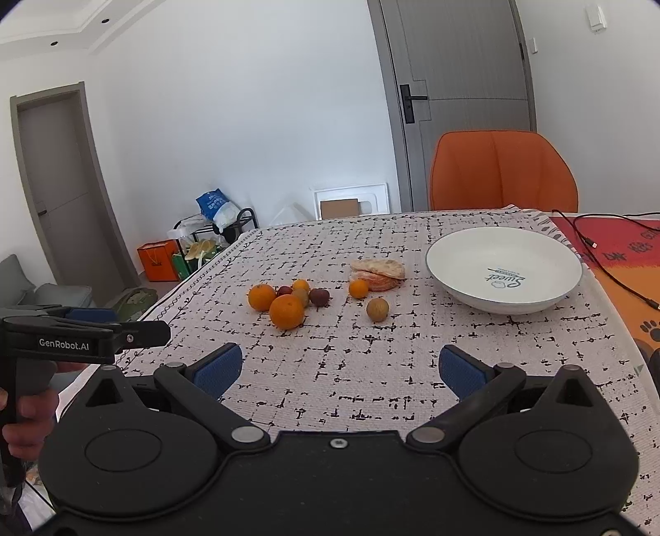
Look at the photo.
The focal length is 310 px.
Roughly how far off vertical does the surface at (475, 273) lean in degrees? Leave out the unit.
84
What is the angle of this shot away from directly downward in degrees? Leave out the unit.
64
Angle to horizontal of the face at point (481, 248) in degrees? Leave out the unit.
35
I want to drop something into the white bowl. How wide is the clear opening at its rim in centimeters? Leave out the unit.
19.4
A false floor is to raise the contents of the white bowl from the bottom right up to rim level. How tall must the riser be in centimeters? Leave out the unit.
3.4
